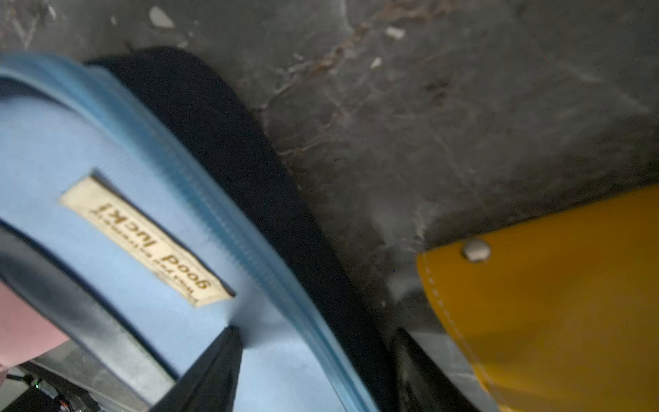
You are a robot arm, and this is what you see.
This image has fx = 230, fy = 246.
- i need the depth for pixel x=482, y=138
Roughly is fine.
- 6 cm
- What's the camera depth reading for the yellow pouch at x=553, y=303? Roughly is fine.
- 6 cm
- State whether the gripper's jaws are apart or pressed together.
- Apart
- Depth to the metal snap at x=476, y=250, please. Roughly is fine.
- 6 cm
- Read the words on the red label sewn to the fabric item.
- The label is cream; it says "good luck!"
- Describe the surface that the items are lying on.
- The items are on a dark grey, marble-like surface with lighter and brownish veins.
